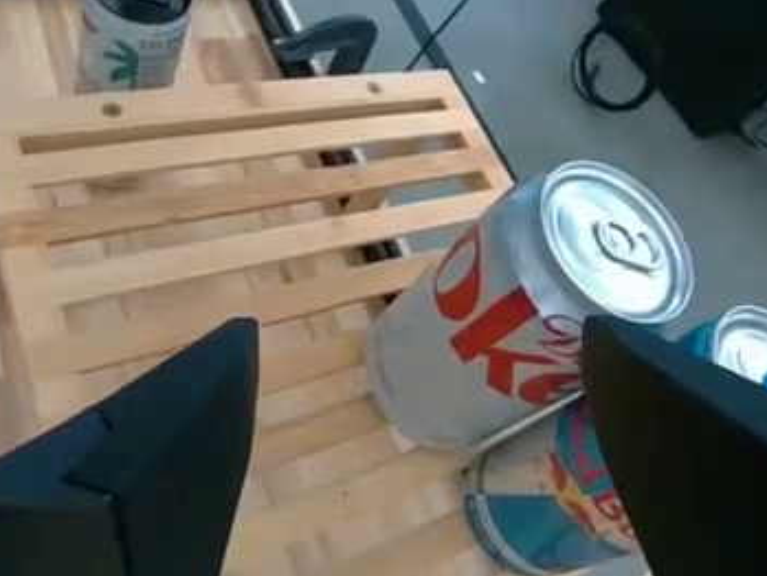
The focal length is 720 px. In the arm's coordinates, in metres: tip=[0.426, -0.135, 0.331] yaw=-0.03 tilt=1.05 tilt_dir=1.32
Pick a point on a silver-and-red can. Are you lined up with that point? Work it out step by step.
Silver-and-red can: pixel (546, 315)
Going straight down, the gripper lands: below the picture
Gap right in the picture ≈ 0.067 m
Gap up in the picture ≈ 0.049 m
Picture right, in the arm's axes = (cos(yaw), sin(yaw)) = (cos(-0.03), sin(-0.03)) = (1.000, -0.030)
Picture up, in the arm's axes = (-sin(yaw), cos(yaw)) = (0.030, 1.000)
Move = gap right × picture right + gap up × picture up = 0.067 × (1.000, -0.030) + 0.049 × (0.030, 1.000) = (0.068, 0.047) m
Goal = tip + move = (0.426, -0.135) + (0.068, 0.047) = (0.494, -0.088) m
Distance to move = √(0.068² + 0.047²) = 0.083 m
Lined up (within 0.02 m)? 0.083 ≥ 0.02, so no
